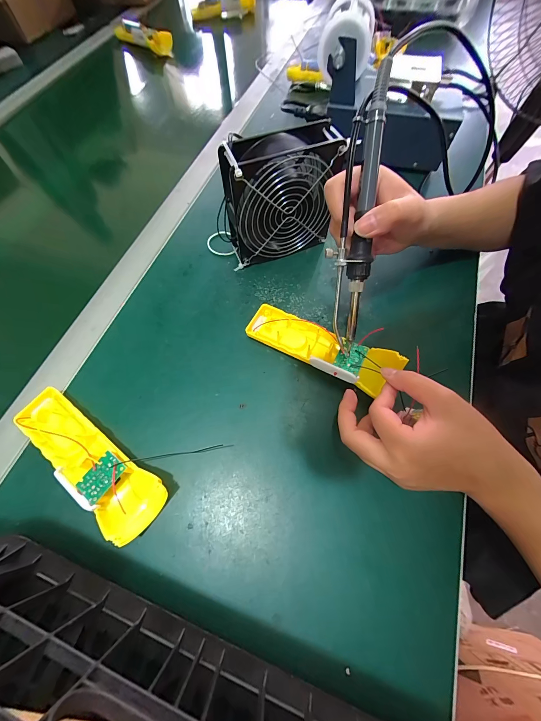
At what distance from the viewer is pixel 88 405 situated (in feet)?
0.897

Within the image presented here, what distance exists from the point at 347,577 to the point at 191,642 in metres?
0.126

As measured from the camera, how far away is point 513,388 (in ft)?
0.916

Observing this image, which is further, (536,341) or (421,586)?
(536,341)

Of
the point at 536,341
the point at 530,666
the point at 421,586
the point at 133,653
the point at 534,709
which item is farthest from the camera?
the point at 530,666

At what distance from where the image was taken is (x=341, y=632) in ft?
0.678

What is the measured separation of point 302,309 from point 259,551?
247mm

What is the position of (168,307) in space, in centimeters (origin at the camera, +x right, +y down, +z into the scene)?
(-12.4, -6.4, 32.5)

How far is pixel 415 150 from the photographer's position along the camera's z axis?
1.270 ft

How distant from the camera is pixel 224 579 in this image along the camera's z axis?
218 mm

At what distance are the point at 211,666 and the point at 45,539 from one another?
165 millimetres

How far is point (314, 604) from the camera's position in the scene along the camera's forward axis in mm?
213

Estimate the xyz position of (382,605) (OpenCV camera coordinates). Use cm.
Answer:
(8.9, 19.5, 21.4)

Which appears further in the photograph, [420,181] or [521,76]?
[521,76]

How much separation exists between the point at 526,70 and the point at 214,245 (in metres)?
0.679

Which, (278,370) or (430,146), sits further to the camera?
(430,146)

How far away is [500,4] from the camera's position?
44.0cm

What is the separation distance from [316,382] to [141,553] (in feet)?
0.708

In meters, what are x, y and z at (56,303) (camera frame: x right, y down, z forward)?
(-0.514, -0.137, 0.647)

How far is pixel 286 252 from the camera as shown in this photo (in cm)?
34.9

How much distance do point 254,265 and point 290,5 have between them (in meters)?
1.027

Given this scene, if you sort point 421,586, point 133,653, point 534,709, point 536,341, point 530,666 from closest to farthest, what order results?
point 133,653, point 421,586, point 536,341, point 534,709, point 530,666

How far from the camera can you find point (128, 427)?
0.870 ft
